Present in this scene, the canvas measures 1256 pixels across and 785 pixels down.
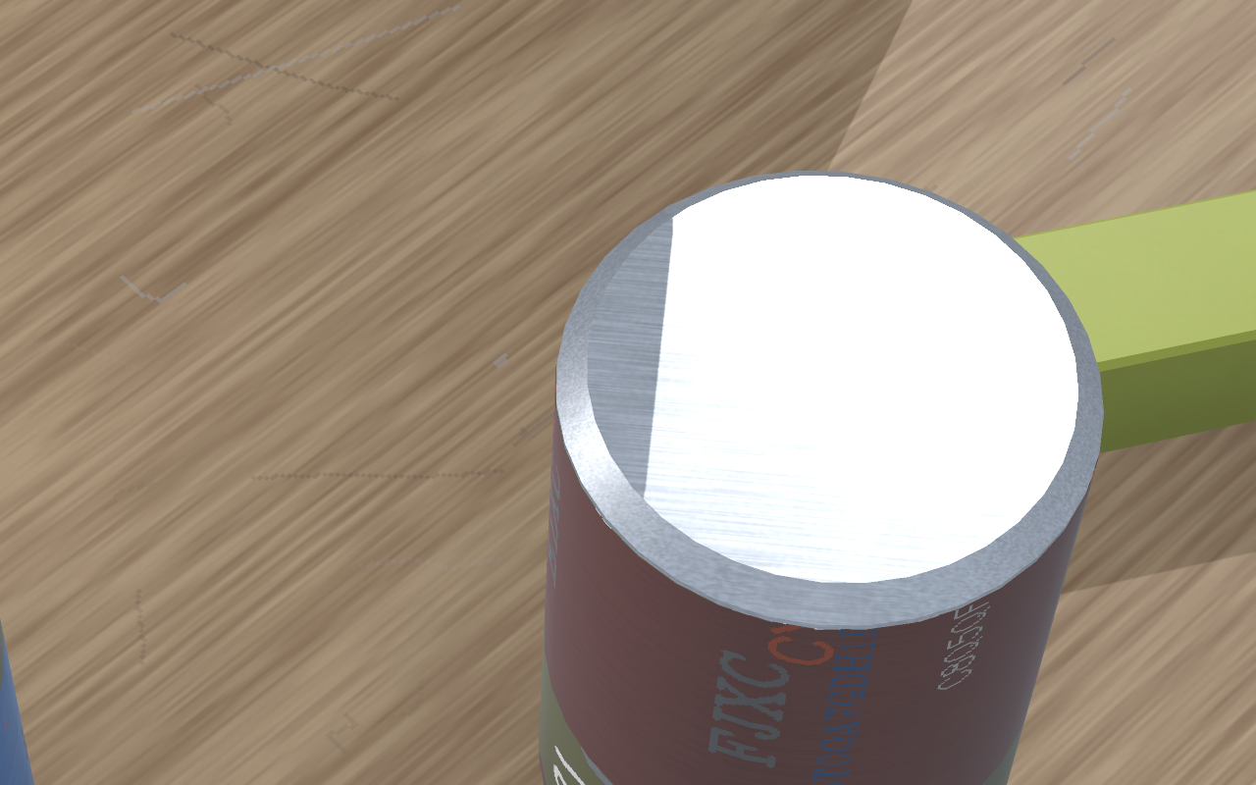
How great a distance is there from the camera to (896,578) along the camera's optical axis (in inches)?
17.97

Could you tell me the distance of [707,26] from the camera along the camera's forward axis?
65.0 centimetres

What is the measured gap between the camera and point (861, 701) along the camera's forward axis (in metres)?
0.474

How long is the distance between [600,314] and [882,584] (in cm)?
5.5

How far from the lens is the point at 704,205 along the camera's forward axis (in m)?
0.489

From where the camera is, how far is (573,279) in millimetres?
616

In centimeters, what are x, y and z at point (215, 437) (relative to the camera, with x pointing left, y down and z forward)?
(6.9, 0.7, 59.5)

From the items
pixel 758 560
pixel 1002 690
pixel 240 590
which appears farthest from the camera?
pixel 240 590

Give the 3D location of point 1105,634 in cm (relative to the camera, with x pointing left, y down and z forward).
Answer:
(-7.8, 4.0, 58.1)

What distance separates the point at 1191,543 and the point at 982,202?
0.252 feet

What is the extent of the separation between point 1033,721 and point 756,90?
13.5cm

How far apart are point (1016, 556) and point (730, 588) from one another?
3.8 cm

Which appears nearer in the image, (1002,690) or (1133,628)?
(1002,690)

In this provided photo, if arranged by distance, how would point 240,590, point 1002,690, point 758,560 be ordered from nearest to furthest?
point 758,560 < point 1002,690 < point 240,590

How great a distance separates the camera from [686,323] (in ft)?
1.567

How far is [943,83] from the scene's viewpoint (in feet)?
2.114

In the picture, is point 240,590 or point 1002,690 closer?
point 1002,690

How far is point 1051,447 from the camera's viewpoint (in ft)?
1.538

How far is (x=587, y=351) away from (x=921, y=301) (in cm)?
4.6

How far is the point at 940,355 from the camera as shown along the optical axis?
1.563 ft

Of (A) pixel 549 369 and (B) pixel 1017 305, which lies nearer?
(B) pixel 1017 305

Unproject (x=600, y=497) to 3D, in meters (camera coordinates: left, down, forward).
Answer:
(0.004, 0.014, 0.465)
